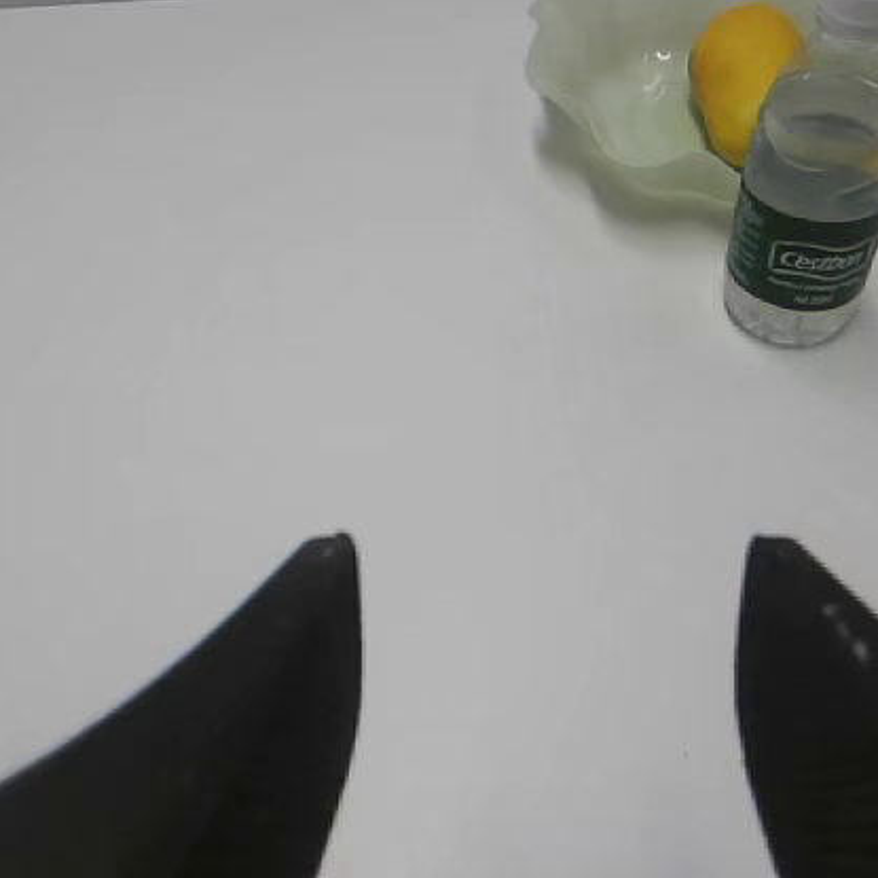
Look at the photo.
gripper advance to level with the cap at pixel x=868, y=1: 28.7 cm
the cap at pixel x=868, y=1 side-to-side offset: 11.7 cm right
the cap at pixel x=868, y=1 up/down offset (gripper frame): 5.3 cm up
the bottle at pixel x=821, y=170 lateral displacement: 11.3 cm right
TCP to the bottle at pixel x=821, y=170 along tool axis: 30.7 cm
